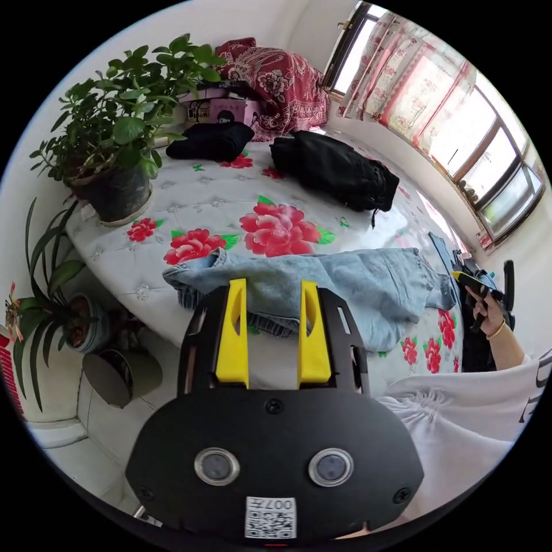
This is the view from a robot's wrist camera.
Operator: What's the distance to the spot at (x=275, y=368) from the camera position? [inches]
Robot: 10.5
Operator: I'd like the distance from the camera to the flowered bed sheet @ (x=230, y=201). [inches]
Robot: 16.3
Operator: I'd like the distance from the camera to the spot at (x=187, y=148). [inches]
Robot: 17.0
Operator: Estimate depth: the spot at (x=226, y=213). [inches]
Robot: 15.4
Operator: Q: distance between the flowered bed sheet @ (x=230, y=201) and the spot at (x=251, y=228)? [inches]
Robot: 4.6
Operator: Tell me the distance from the viewpoint to the spot at (x=251, y=228). [inches]
Robot: 15.4
Operator: How do the spot at (x=161, y=246) and the spot at (x=200, y=190) compare, which is closer to the camera?
Robot: spot at (x=161, y=246)
